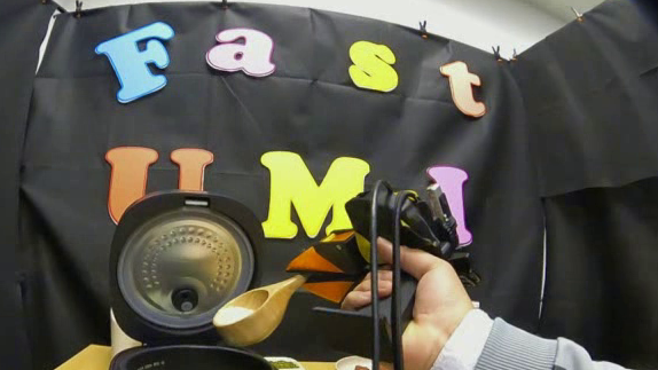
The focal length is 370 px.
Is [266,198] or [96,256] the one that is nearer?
[96,256]

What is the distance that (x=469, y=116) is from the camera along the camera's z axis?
133.8cm

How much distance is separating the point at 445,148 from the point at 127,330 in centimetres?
117.8

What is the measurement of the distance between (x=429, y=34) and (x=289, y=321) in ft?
4.61

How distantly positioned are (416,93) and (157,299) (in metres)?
1.19

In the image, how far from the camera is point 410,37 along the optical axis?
4.540 ft

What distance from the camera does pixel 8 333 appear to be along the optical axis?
0.63 metres

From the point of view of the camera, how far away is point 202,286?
1.552 ft

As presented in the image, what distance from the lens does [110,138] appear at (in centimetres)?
94.6

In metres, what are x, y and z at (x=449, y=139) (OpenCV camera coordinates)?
(0.450, -0.210, 1.291)

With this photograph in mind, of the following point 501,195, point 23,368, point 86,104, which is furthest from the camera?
point 501,195

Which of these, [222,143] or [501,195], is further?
[501,195]

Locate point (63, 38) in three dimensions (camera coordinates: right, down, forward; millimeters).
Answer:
(-845, -687, 967)

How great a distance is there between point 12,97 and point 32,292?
69.8cm

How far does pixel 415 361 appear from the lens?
20.6 centimetres

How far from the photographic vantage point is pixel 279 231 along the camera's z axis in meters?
1.05

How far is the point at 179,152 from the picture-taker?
3.313ft
